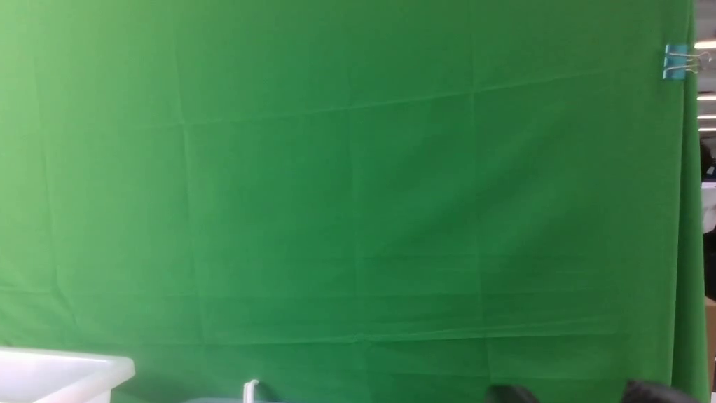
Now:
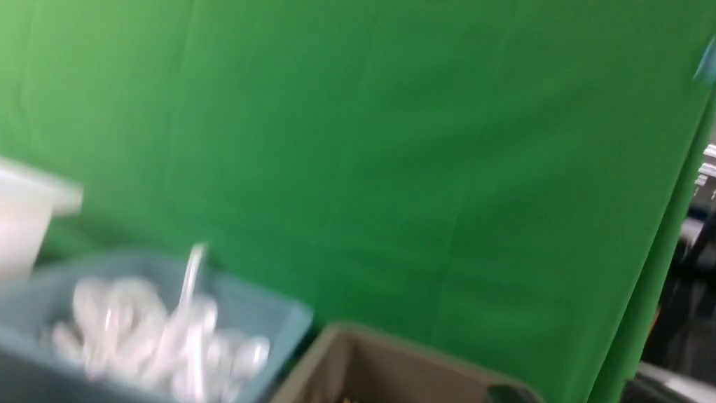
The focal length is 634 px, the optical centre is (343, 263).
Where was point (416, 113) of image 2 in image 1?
[412, 201]
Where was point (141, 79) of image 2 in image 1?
[161, 245]
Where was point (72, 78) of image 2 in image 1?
[102, 262]
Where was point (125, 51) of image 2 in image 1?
[140, 225]
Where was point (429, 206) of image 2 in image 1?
[451, 281]
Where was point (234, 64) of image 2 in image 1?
[237, 207]
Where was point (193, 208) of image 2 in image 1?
[237, 344]
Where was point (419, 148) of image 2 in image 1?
[425, 231]
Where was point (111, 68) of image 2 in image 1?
[132, 243]
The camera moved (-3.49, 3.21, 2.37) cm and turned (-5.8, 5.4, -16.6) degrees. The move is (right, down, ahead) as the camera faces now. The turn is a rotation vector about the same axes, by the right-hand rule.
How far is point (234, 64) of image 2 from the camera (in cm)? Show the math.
In image 1: (237, 207)
Lens distortion: small
With the camera's turn undone = (237, 207) rotated by (5.8, -5.4, 16.6) degrees = (204, 103)
Parallax in y = 103 - 64 = 39 px
Pixels from centre = 103 - 263 = -160 px
Depth = (focal length * move down - pixels from centre * move ahead) / parallax = (634 * 3.21 - (-160) * 2.37) / 39 = (2035.14 - (-379.2)) / 39 = 2414.34 / 39 = 61.9 cm
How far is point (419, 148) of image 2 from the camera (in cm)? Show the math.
In image 1: (425, 231)
Lens distortion: small
With the camera's turn undone = (425, 231) rotated by (5.8, -5.4, 16.6) degrees = (381, 184)
Parallax in x = 381 - 419 = -38 px
Pixels from centre = 381 - 343 = 38 px
Depth = (focal length * move right - pixels from centre * move ahead) / parallax = (634 * (-3.49) - 38 * 2.37) / (-38) = (-2212.66 - 90.06) / (-38) = -2302.72 / (-38) = 60.6 cm
